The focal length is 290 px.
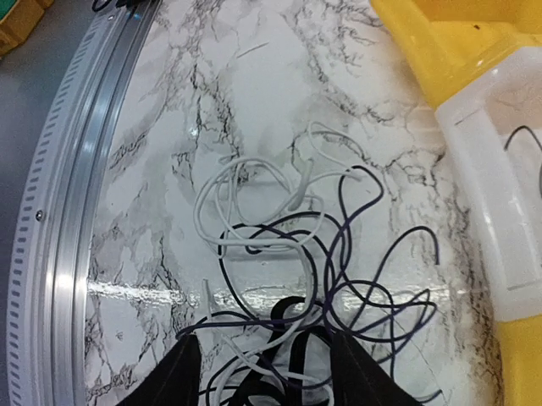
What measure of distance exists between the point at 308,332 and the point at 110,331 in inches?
5.25

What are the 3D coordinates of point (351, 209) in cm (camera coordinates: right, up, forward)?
(5.1, -0.5, 16.3)

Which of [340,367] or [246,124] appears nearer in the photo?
[340,367]

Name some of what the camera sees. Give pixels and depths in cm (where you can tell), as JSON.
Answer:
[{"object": "yellow bin", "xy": [440, 41], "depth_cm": 13.8}, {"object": "bench", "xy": [254, 76], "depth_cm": 21.0}, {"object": "tangled cables", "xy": [339, 287]}, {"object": "white bin", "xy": [500, 194], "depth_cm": 10.9}, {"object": "white cord", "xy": [199, 211]}]

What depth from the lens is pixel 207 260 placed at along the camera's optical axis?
17.1 centimetres

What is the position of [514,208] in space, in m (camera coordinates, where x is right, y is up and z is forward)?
(0.118, -0.004, 0.102)

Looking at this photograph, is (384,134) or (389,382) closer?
(389,382)

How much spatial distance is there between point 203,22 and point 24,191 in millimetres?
257

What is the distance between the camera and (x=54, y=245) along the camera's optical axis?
20.5 cm

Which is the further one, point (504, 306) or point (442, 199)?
point (442, 199)

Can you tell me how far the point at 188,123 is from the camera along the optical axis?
208 mm

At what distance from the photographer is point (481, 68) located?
0.112 m

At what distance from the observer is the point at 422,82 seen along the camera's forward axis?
5.93 inches

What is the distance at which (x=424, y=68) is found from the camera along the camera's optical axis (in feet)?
0.481

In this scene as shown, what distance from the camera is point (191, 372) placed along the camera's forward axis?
0.085 m

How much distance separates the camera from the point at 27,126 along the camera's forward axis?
10.91 inches

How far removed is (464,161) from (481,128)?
0.020 meters

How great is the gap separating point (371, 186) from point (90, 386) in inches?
9.42
